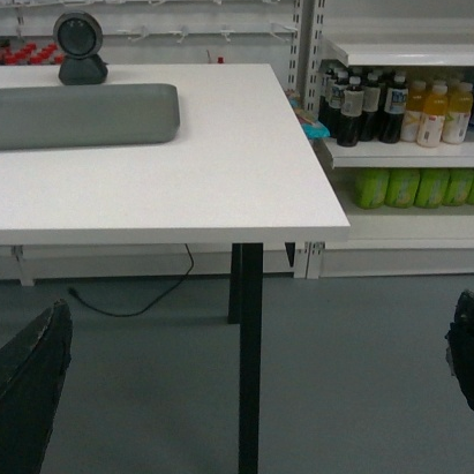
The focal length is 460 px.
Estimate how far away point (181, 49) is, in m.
1.534
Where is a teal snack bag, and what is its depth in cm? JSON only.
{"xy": [404, 179], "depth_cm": 154.4}
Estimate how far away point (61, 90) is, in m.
0.830
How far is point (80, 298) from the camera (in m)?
1.470
